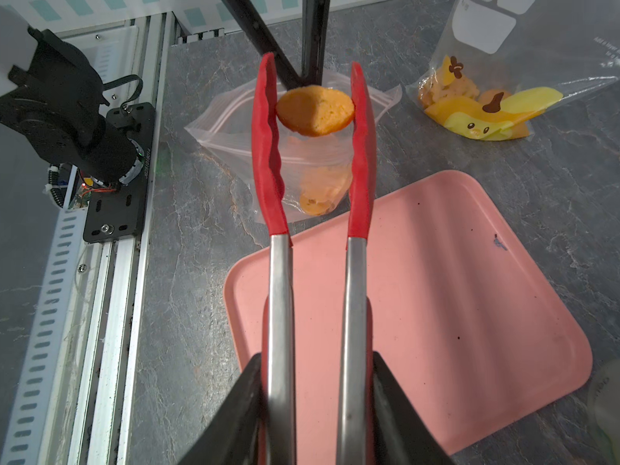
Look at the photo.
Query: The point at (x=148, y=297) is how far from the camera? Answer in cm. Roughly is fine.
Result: 30 cm, roughly.
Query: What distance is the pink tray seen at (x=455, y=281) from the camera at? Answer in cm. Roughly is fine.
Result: Roughly 27 cm.
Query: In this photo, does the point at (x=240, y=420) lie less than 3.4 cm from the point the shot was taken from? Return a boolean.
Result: False
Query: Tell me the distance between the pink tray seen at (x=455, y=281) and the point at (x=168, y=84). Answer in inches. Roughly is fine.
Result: I get 19 in.
